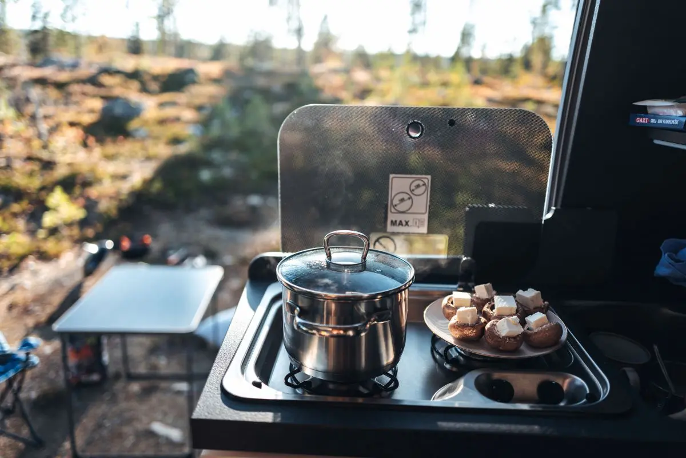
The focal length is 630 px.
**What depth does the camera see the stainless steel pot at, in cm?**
74.1 cm

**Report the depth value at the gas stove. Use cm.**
88.0 cm

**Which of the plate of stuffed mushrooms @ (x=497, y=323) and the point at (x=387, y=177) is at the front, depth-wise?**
The plate of stuffed mushrooms @ (x=497, y=323)

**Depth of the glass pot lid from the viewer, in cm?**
79.7 cm

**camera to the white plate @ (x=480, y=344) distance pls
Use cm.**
84.7 cm

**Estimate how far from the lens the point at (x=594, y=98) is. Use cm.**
103.3 cm

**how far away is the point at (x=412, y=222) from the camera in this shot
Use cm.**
104.2 cm

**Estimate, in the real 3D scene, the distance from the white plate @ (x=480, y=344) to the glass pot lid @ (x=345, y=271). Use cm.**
21.4 cm

